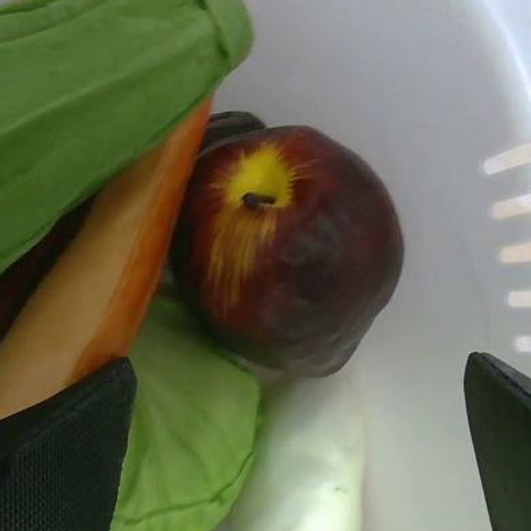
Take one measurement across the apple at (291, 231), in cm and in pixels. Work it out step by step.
Real size ≈ 6.8 cm
Edges: (220, 339), (347, 148)
Size in pixels = √((347 − 220)² + (339 − 148)²) = 229 px
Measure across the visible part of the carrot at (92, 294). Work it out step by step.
Real size ≈ 2.5 cm
Edges: (53, 267), (138, 326)
Size in pixels = √((138 − 53)² + (326 − 267)²) = 103 px
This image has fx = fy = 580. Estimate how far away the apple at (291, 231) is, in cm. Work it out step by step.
Depth = focal length × real size / size in pixels = 580 × 6.8 / 229 = 17.2 cm
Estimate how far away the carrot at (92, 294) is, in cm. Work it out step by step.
Depth = focal length × real size / size in pixels = 580 × 2.5 / 103 = 14.1 cm
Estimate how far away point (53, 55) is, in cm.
11.5
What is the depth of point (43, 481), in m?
0.10
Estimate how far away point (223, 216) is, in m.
0.16
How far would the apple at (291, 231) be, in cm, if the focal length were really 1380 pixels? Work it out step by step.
Depth = focal length × real size / size in pixels = 1380 × 6.8 / 229 = 41.0 cm
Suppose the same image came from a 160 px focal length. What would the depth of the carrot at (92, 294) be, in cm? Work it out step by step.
Depth = focal length × real size / size in pixels = 160 × 2.5 / 103 = 3.9 cm
